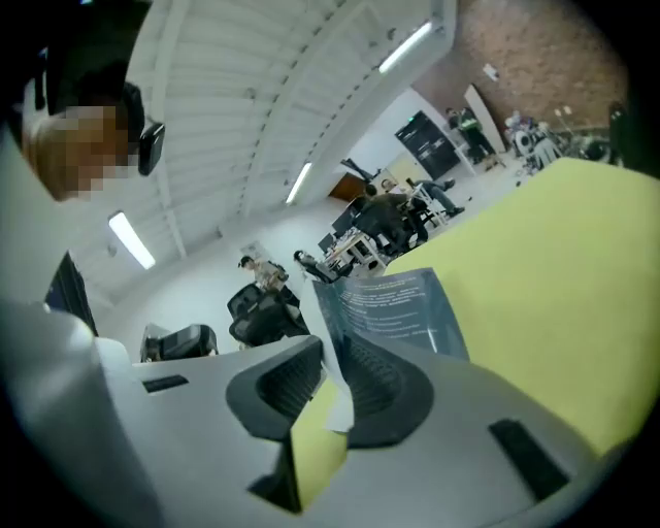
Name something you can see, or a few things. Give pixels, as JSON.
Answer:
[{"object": "mat", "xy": [557, 289]}, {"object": "blue cover", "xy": [397, 304]}]

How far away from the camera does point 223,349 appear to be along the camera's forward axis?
2.173m

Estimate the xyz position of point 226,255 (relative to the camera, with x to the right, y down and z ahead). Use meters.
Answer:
(-2.215, -0.084, 2.908)

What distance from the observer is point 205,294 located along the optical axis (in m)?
2.385

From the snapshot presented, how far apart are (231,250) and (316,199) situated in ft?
10.841

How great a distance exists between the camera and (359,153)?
611.9 cm

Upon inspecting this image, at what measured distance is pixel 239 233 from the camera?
3188 mm

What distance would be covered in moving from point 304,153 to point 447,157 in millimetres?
6879

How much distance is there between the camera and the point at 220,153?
5.321ft

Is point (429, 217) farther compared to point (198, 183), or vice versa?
point (429, 217)

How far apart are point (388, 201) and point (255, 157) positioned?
2228 mm

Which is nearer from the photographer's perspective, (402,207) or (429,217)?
(402,207)

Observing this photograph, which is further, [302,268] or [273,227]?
[273,227]

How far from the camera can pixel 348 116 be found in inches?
96.27

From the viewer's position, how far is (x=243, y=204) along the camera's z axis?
2.992 metres

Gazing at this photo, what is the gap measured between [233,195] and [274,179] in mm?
1030

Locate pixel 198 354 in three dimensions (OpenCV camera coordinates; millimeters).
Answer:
(-188, 134, 159)

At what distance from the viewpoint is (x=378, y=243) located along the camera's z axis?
1862mm
